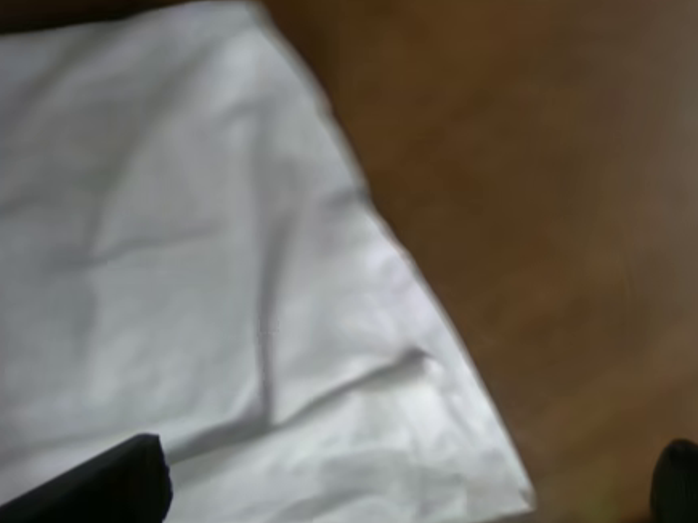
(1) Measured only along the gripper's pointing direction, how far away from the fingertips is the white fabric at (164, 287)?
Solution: 14.7 centimeters
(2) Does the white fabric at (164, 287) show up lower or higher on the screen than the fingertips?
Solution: higher
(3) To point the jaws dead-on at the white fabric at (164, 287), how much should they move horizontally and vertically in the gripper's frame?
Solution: left 11.7 centimeters, down 3.7 centimeters
